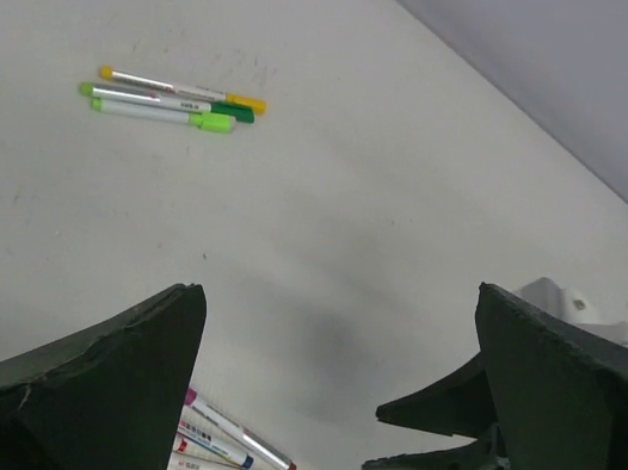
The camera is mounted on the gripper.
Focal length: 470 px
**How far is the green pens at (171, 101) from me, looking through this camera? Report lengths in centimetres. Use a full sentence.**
The green pens at (171, 101) appears at a camera distance of 39.2 centimetres.

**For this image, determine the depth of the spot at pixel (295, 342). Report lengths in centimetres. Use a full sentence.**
Along the camera's viewing axis, the spot at pixel (295, 342) is 40.0 centimetres out.

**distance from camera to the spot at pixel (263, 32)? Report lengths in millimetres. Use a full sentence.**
Measured from the camera, the spot at pixel (263, 32) is 475 millimetres away.

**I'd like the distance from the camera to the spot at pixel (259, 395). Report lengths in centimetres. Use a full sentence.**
Measured from the camera, the spot at pixel (259, 395) is 37.2 centimetres away.

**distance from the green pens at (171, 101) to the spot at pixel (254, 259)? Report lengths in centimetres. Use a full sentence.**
The green pens at (171, 101) and the spot at pixel (254, 259) sit about 14.7 centimetres from each other.

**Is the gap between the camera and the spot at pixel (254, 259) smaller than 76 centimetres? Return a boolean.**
true

